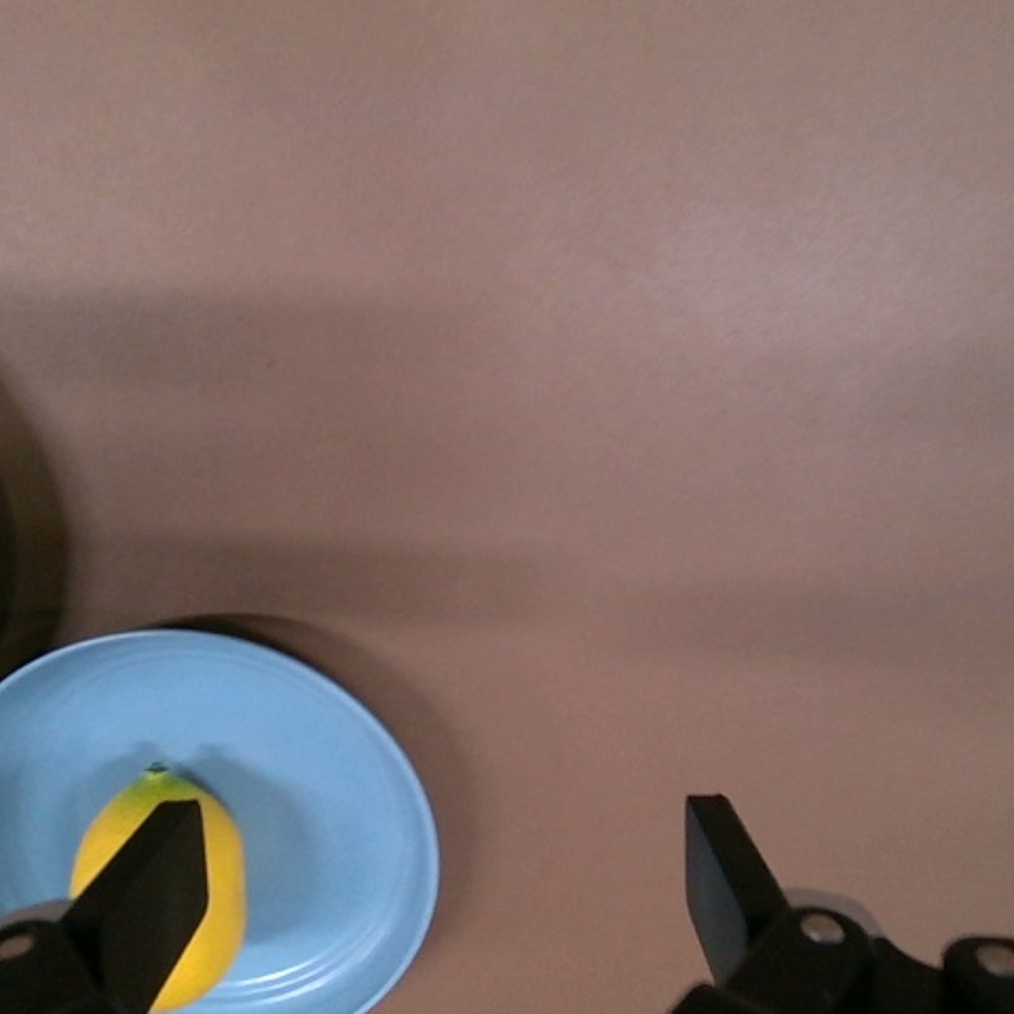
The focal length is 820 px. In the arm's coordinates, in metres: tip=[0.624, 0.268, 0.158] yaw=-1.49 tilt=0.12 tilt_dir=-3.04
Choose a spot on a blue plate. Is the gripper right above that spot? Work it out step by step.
Blue plate: at (347, 784)
Where the gripper would land: (468, 567)
Error right in the image ~ -0.050 m
Error up in the image ~ -0.088 m
Image right, in the arm's axes = (cos(yaw), sin(yaw)) = (cos(-1.49), sin(-1.49)) = (0.081, -0.997)
Image up, in the arm's axes = (-sin(yaw), cos(yaw)) = (0.997, 0.081)
Move = error right * image right + error up * image up = -0.050 * (0.081, -0.997) + (-0.088) * (0.997, 0.081) = (-0.092, 0.043) m
Target = tip + move = (0.624, 0.268) + (-0.092, 0.043) = (0.532, 0.311) m
Length of the move = sqrt((-0.092)**2 + 0.043**2) = 0.102 m
Lined up (within 0.02 m)? 0.102 >= 0.02, so no
